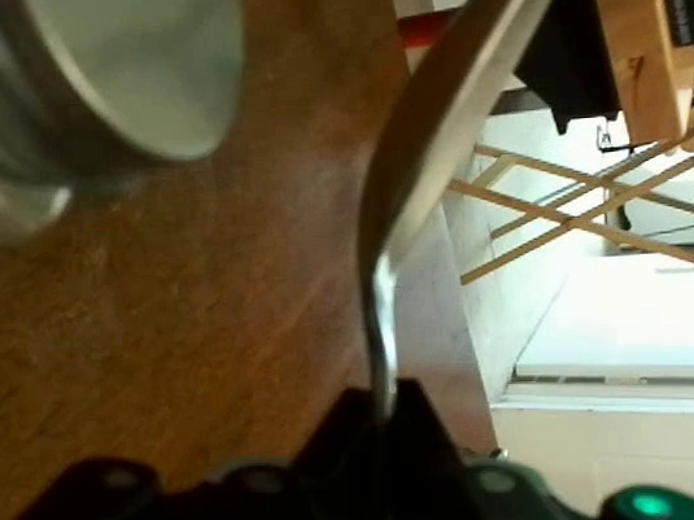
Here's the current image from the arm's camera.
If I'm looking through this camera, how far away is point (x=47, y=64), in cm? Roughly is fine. The camera is 9 cm from point (x=47, y=64).
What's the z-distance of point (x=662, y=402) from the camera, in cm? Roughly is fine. 257 cm.
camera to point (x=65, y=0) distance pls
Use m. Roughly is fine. The camera is 0.09 m from point (x=65, y=0).
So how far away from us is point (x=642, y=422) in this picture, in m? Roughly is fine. About 2.53 m.
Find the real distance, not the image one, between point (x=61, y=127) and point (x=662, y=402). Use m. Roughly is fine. It comes to 2.63 m.
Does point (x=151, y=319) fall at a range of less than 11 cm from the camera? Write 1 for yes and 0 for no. 0
